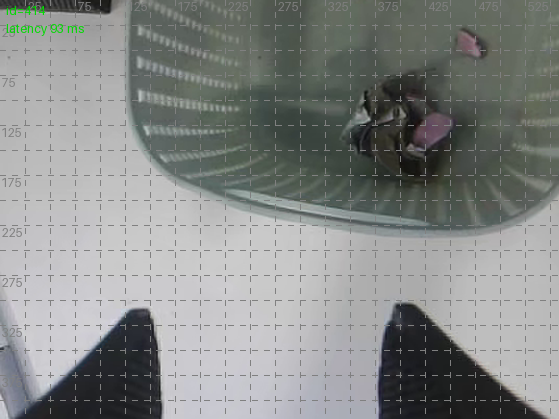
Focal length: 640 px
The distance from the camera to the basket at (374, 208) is 9.0 inches.
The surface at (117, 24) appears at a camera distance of 12.8 inches.
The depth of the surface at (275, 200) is 8.5 inches.
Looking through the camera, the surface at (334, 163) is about 11.5 inches away.
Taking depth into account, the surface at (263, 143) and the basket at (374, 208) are 3.4 inches apart.
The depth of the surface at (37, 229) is 13.4 inches.
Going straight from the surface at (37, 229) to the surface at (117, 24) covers 4.5 inches.
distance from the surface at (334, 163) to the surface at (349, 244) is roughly 1.5 inches
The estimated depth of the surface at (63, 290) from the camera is 13.2 inches.
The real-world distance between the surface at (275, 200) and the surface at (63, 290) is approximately 6.7 inches.
